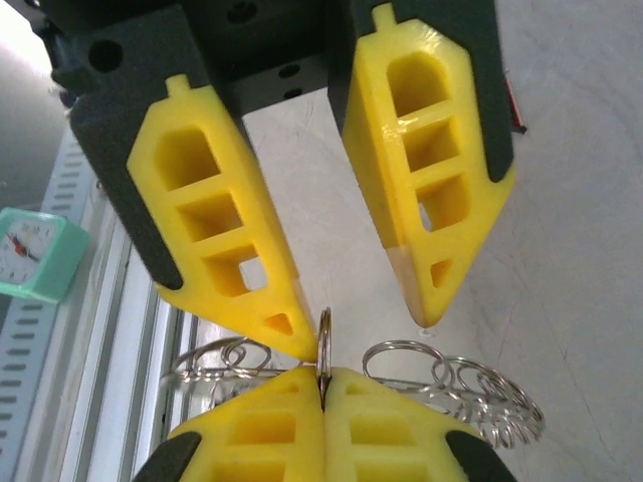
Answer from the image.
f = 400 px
Relative to my fingertips, how far to the side is the mint clock? [m] No need to be exact. Use a full sentence. -> The left/right gap between the gripper fingers and the mint clock measures 0.20 m left.
How far from the camera would you say the mint clock is? [m] No need to be exact. Use a full sentence. -> Seen from the camera, the mint clock lies at a depth of 0.29 m.
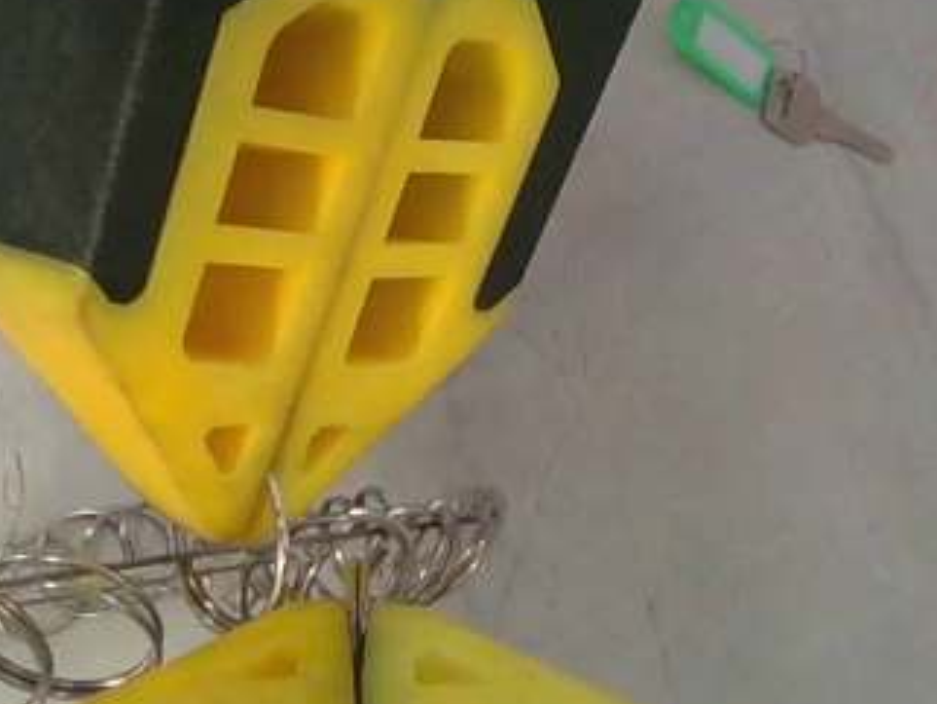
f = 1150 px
Relative to my fingertips, how far to the side is the silver key seen at (798, 112)? [m] No need to be exact. Use a full sentence. -> The left/right gap between the gripper fingers and the silver key seen at (798, 112) measures 0.15 m right.
How far from the camera would you say the silver key seen at (798, 112) is? [m] No need to be exact. Use a full sentence. -> Seen from the camera, the silver key seen at (798, 112) lies at a depth of 0.38 m.
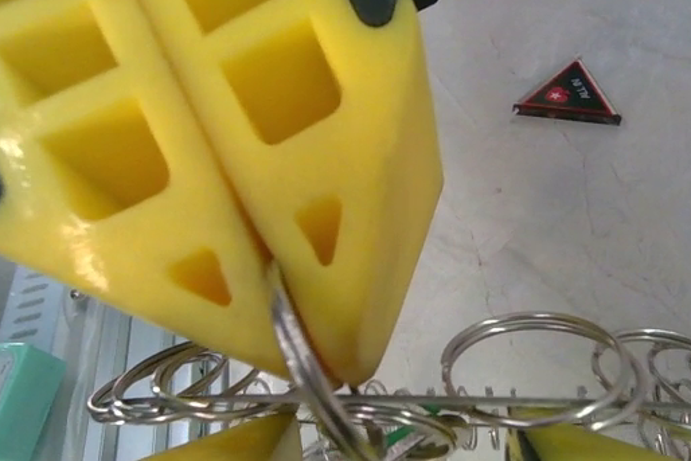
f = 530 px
Relative to my fingertips, how far to the side is the mint clock? [m] No need to be exact. Use a full sentence. -> The left/right gap between the gripper fingers and the mint clock measures 0.20 m left.
How far from the camera would you say the mint clock is? [m] No need to be exact. Use a full sentence. -> Seen from the camera, the mint clock lies at a depth of 0.27 m.
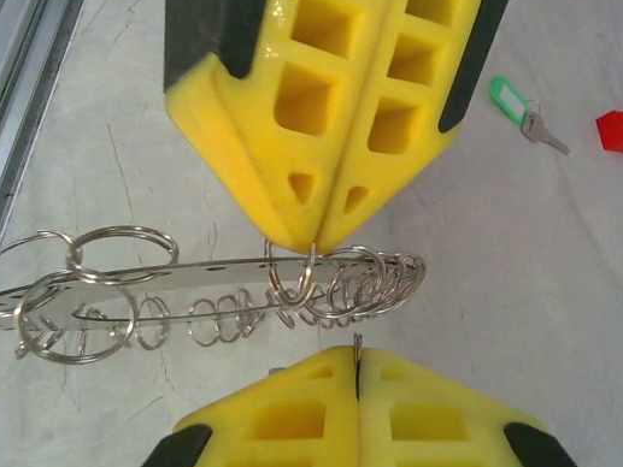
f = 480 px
Relative to my fingertips, how far to the side is the key seen at (533, 126)? [m] No need to be exact. Use a full sentence. -> The left/right gap between the gripper fingers and the key seen at (533, 126) measures 0.15 m right.
How far from the camera would you say the key seen at (533, 126) is? [m] No need to be exact. Use a full sentence. -> Seen from the camera, the key seen at (533, 126) lies at a depth of 0.39 m.
